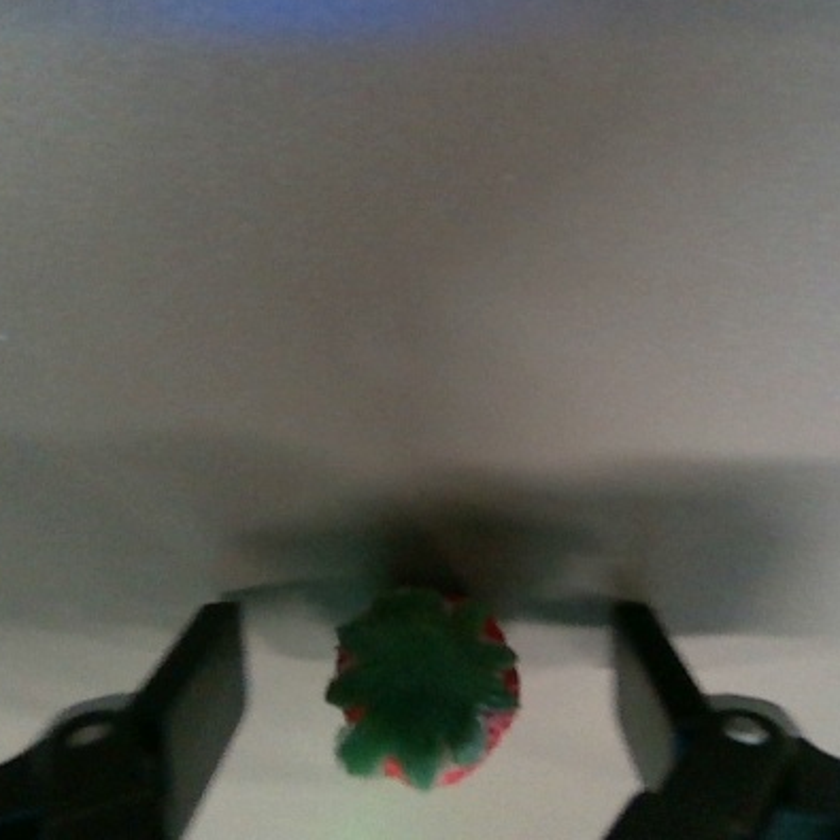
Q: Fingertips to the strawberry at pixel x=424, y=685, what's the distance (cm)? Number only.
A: 3.5
